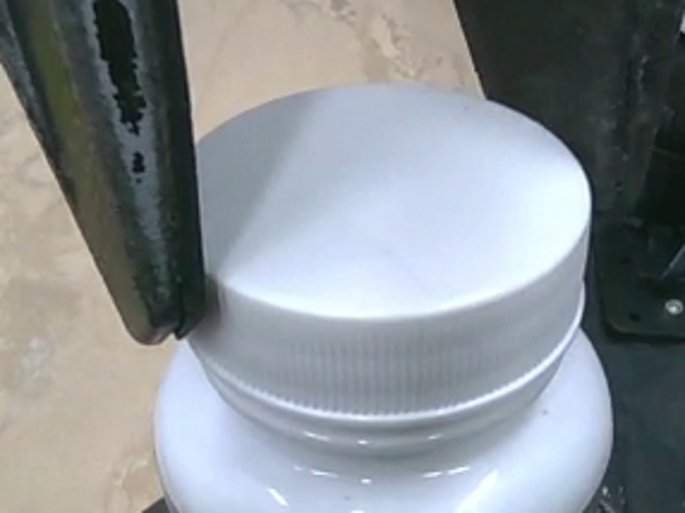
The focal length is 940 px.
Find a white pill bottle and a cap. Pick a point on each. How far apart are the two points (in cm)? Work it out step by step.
White pill bottle: at (384, 411), depth: about 7.9 cm
Cap: at (398, 226), depth: about 8.0 cm
Offset across the image: about 1.6 cm
Depth offset = 8.0 - 7.9 = 0.1 cm
Straight-line distance = sqrt(offset across the image^2 + depth offset^2) = sqrt(1.6^2 + 0.1^2) = 1.6 cm
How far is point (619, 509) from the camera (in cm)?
42.4
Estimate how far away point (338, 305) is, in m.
0.07
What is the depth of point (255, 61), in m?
0.59
